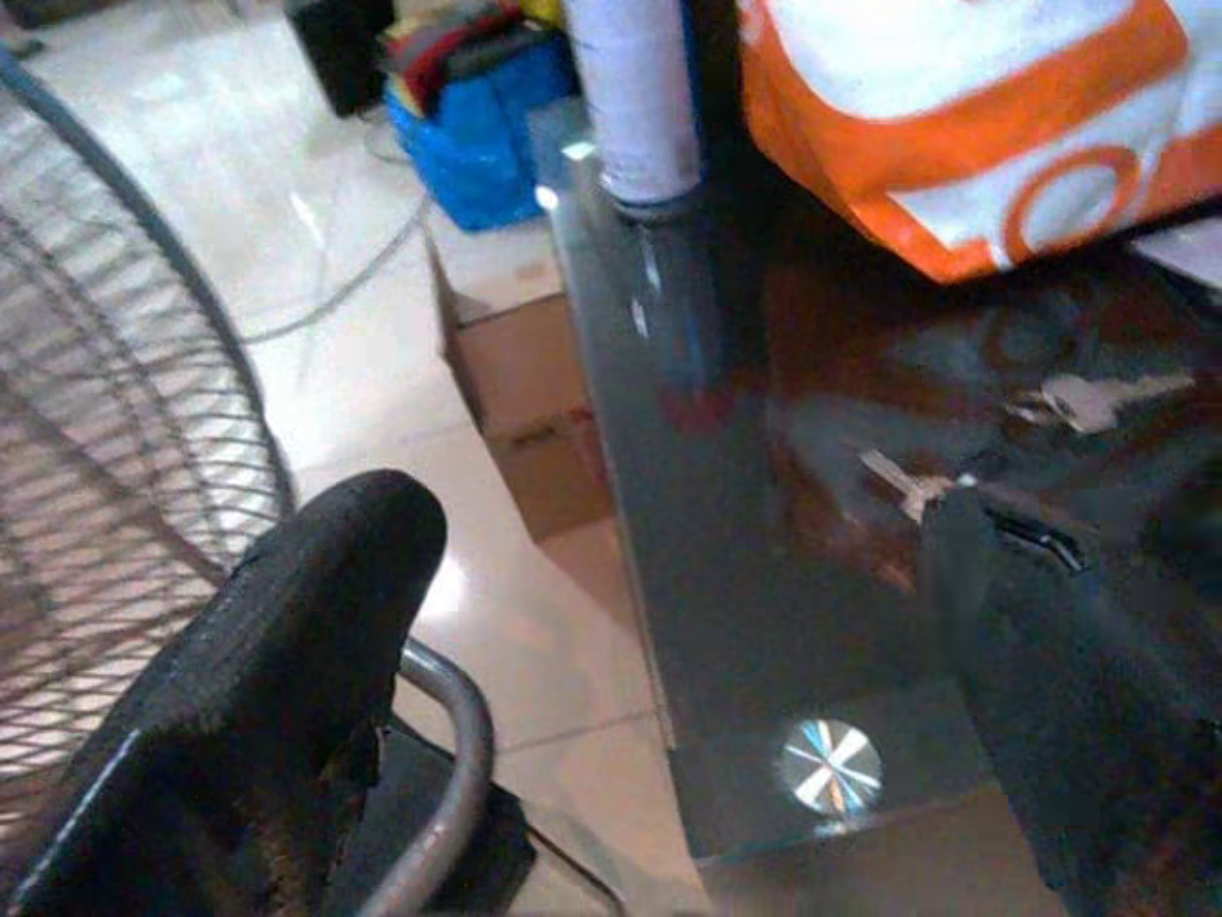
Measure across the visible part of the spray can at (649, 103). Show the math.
Actual span: about 5.7 cm
Endpoints: (590, 110), (693, 98)
Span in the image = sqrt((693 - 590)^2 + (110 - 98)^2) = 104 px
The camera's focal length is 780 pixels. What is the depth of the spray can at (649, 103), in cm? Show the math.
Depth = focal length * actual span / span in the image = 780 * 5.7 / 104 = 42.8 cm
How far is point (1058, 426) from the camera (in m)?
0.30
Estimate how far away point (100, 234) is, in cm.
24.9
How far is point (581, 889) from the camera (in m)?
0.71
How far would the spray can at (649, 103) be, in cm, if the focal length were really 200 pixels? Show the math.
Depth = focal length * actual span / span in the image = 200 * 5.7 / 104 = 11.0 cm
